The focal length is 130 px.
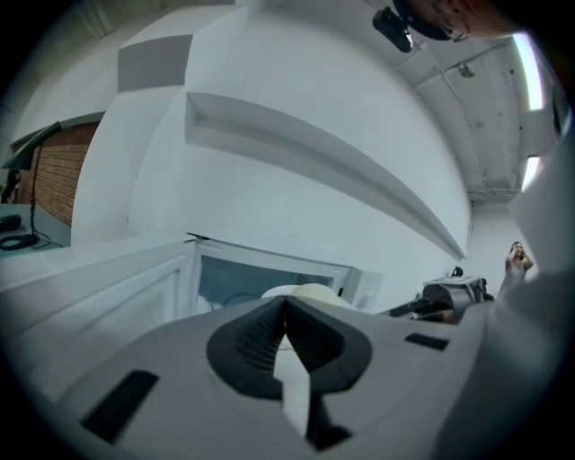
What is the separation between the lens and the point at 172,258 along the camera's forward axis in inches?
5.23

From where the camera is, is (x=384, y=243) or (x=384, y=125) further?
(x=384, y=243)

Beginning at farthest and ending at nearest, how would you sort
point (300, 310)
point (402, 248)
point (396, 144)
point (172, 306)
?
point (402, 248)
point (396, 144)
point (172, 306)
point (300, 310)

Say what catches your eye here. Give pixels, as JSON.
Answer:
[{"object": "plate", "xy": [310, 292]}]

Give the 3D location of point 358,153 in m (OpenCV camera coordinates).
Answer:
(0.315, -0.346, 0.520)

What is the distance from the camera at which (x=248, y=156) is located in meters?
0.523

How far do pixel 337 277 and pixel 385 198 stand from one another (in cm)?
77.5

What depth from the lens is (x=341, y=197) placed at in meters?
0.658

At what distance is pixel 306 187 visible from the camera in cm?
60.2

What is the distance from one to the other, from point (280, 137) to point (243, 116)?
188 millimetres

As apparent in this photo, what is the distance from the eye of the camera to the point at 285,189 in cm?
57.5

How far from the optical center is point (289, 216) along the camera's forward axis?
23.10 inches

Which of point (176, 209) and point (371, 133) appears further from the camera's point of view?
point (371, 133)

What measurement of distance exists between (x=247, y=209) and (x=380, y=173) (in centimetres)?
69.5

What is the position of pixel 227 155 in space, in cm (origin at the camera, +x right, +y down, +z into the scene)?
(-25.0, -31.2, 49.9)

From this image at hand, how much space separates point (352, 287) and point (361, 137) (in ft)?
2.063

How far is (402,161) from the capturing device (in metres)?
0.600

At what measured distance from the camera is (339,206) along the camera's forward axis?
65.6 cm
